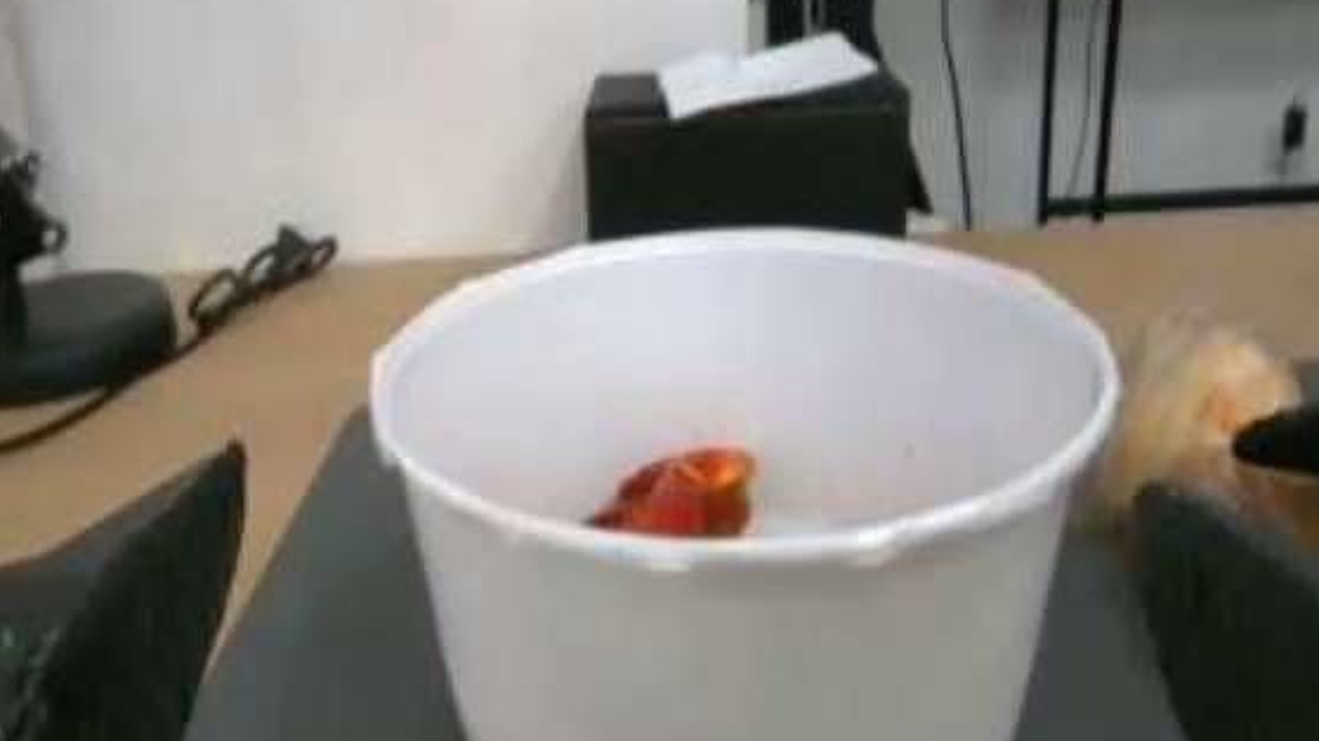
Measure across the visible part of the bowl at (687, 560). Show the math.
Physical size ~ 17.1 cm
Opposite edges: (421, 560), (1058, 560)
Size in the image = 1058 - 421 = 637 px
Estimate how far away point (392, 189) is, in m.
0.85
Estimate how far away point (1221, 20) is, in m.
2.87
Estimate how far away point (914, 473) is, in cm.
41.9
